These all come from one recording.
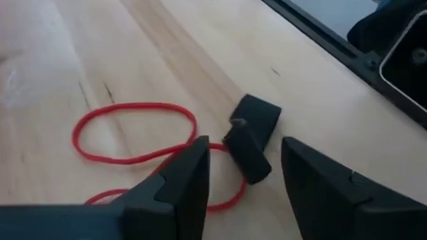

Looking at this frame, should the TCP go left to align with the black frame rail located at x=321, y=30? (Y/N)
N
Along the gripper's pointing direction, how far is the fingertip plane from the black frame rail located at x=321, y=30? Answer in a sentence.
In the pointing direction, the distance still to close between the jaws and the black frame rail located at x=321, y=30 is 10.2 cm.
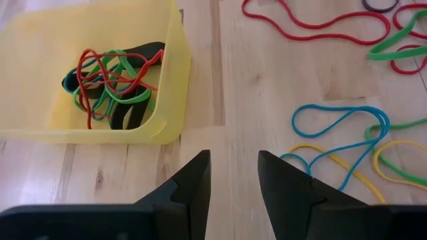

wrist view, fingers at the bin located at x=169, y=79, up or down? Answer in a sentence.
In this camera frame, the fingers aim at the bin located at x=169, y=79 once they move up.
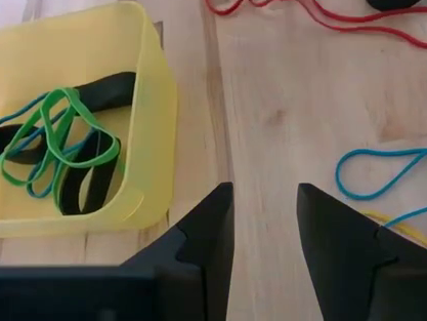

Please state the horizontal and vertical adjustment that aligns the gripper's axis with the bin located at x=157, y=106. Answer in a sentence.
Pointing the fingers straight at the bin located at x=157, y=106 calls for a shift of 5.6 cm left and 0.8 cm up.
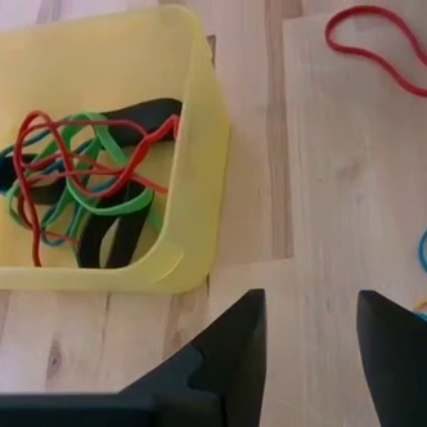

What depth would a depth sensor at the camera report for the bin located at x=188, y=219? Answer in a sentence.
The camera sees the bin located at x=188, y=219 at a depth of 17.0 cm.
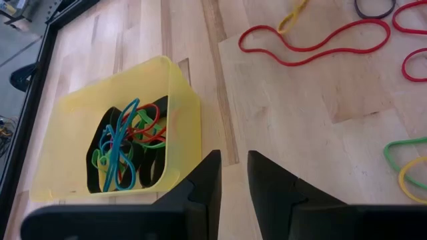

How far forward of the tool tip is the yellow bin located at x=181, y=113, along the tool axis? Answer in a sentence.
Measured along the approach axis, the fingertips are short of the yellow bin located at x=181, y=113 by 9.2 cm.
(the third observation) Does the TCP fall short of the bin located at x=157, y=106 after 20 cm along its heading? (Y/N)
N
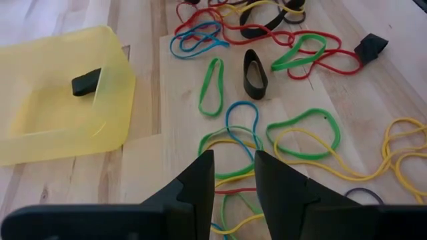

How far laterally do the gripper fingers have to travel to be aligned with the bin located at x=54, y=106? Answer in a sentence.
To be in line with the bin located at x=54, y=106, the fingertips should slide 21.8 cm left.
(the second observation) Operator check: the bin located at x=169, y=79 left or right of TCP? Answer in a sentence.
To grasp the bin located at x=169, y=79, the jaws have to slide left.
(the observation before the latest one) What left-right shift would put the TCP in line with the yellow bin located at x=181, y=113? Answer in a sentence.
The left-right offset of the yellow bin located at x=181, y=113 with respect to the end effector is 4.2 cm left.
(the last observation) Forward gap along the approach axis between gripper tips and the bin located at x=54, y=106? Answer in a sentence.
The remaining forward travel before the fingers are even with the bin located at x=54, y=106 is 16.9 cm.
